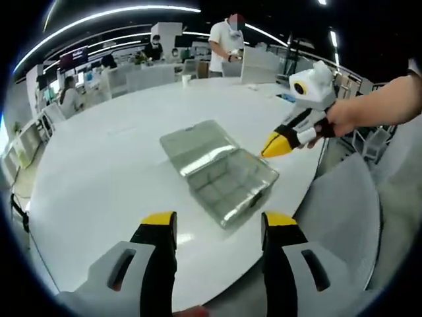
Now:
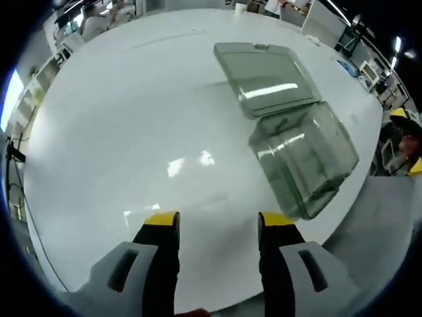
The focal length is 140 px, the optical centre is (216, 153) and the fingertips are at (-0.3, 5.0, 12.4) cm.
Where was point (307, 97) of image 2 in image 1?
[227, 150]
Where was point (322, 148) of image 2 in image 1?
[246, 179]
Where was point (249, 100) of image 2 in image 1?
[183, 168]
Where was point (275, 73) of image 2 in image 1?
[201, 143]
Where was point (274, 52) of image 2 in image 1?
[200, 128]
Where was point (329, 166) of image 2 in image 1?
[253, 189]
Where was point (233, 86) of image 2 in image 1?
[172, 162]
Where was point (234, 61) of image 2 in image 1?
[172, 145]
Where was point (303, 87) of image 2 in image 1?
[224, 144]
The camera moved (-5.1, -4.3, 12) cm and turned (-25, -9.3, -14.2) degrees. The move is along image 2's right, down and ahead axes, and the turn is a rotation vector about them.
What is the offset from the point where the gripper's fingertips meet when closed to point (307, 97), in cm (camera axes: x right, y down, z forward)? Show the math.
Same point in image 1: (227, 150)
Lens distortion: too large to triangulate
Depth by eye ≈ 18.0 cm
Right of the camera ≈ 14.8 cm
Down from the camera ≈ -9.1 cm
Offset = (right, down, depth) − fingertips = (14.8, -9.1, 18.0) − (-0.3, 5.0, 12.4) = (15.1, -14.1, 5.6) cm
Would closing now pinch that exact spot? no
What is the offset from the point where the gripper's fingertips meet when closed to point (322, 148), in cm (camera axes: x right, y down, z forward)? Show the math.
Same point in image 1: (246, 179)
Lens distortion: too large to triangulate
Depth by eye ≈ 17.3 cm
Right of the camera ≈ 16.4 cm
Down from the camera ≈ -0.8 cm
Offset = (right, down, depth) − fingertips = (16.4, -0.8, 17.3) − (-0.3, 5.0, 12.4) = (16.7, -5.8, 4.9) cm
Would closing now pinch that exact spot? no
